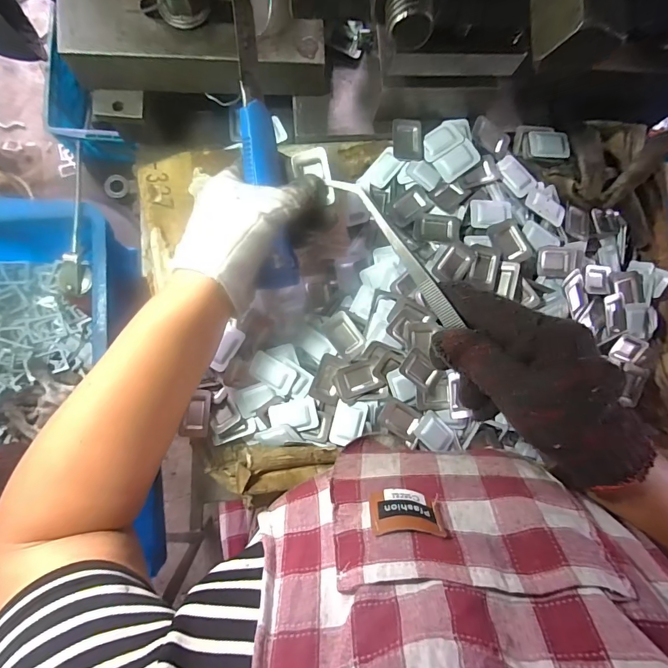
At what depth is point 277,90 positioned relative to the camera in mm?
343

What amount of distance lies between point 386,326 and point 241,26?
238 mm

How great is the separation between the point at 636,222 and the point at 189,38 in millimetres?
430

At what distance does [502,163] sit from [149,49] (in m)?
0.313

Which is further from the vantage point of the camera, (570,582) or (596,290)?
(596,290)

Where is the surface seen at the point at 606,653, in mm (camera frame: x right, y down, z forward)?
(122, 143, 172)

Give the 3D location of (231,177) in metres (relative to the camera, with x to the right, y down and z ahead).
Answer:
(-0.073, -0.111, 0.275)

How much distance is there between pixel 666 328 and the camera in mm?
389

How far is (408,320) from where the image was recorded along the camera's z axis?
334 mm

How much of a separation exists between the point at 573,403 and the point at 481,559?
0.105 meters

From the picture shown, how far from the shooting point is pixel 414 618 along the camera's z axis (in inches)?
7.17

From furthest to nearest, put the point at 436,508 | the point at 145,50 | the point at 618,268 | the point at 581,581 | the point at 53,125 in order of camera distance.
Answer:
the point at 53,125 > the point at 618,268 > the point at 145,50 > the point at 436,508 > the point at 581,581

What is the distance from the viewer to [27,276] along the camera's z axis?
54.9 centimetres

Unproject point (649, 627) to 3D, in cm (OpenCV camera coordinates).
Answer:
(15.2, 14.1, 18.5)

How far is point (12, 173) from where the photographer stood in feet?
3.615

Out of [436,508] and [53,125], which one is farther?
[53,125]

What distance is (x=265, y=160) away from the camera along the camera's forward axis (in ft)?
0.918

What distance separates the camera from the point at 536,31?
6.76 inches

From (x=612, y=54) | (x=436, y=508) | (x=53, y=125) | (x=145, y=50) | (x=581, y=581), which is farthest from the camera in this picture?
(x=53, y=125)

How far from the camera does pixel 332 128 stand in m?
0.355

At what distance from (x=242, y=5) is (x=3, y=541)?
378mm

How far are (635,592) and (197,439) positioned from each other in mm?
306

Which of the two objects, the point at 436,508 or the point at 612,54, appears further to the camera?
the point at 612,54
